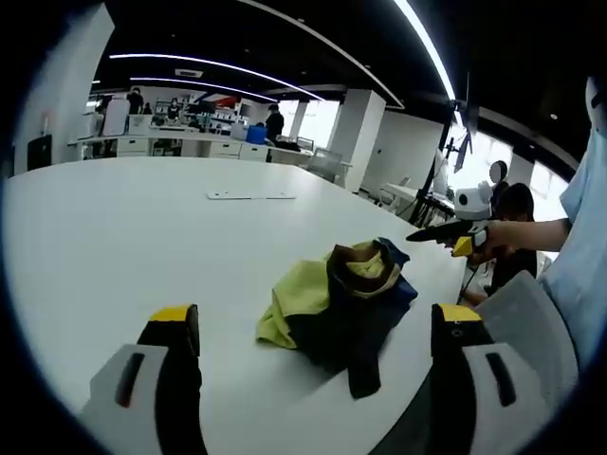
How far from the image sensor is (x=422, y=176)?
433.0cm

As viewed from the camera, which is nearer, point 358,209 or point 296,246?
point 296,246

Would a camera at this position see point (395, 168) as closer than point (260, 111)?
Yes

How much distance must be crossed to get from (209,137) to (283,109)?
4.853 m

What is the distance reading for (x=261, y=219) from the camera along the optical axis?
1.467ft

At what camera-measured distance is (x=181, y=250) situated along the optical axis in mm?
263

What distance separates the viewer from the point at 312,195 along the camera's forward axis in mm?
750

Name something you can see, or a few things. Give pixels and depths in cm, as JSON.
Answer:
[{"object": "crumpled garment", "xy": [334, 300], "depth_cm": 20.0}, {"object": "flat white strip", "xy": [250, 196], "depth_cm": 55.8}, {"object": "white table", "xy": [142, 227], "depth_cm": 26.8}]

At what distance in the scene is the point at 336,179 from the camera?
3.102 metres

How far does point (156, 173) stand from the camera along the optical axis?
526 mm

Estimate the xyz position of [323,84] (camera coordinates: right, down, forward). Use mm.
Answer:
(299, -3758, 4525)

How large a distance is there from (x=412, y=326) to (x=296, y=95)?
706.0 centimetres

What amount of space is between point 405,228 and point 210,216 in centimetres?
65.2

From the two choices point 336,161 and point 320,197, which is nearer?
point 320,197

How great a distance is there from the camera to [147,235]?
25.7 centimetres

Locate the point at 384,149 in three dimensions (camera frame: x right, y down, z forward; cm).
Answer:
(193.0, -197.4, 490.1)

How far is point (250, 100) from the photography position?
5.749m

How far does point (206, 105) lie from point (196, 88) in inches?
57.78
